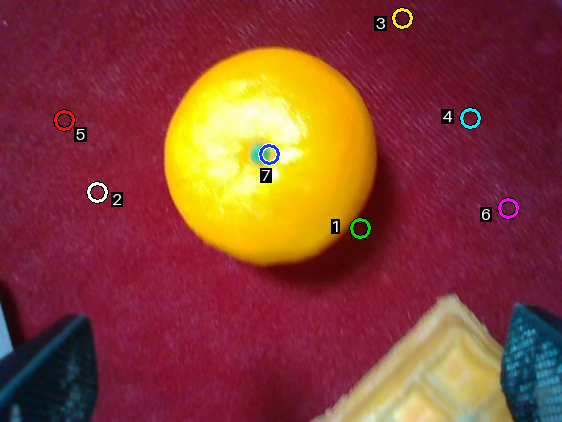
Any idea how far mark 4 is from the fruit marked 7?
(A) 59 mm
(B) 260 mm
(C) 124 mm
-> (C) 124 mm
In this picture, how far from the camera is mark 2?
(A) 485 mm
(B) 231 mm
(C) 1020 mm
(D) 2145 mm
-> (B) 231 mm
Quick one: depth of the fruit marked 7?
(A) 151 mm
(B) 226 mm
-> (A) 151 mm
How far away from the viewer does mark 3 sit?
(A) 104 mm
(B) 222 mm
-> (B) 222 mm
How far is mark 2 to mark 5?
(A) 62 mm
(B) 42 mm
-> (B) 42 mm
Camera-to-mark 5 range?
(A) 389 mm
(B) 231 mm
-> (B) 231 mm
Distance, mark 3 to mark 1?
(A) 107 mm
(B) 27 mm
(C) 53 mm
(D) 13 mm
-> (A) 107 mm
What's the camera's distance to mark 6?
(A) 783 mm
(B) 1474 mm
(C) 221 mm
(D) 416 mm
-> (C) 221 mm
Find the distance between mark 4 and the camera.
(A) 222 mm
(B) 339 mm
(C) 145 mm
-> (A) 222 mm
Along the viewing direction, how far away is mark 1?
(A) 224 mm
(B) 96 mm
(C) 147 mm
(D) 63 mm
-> (A) 224 mm
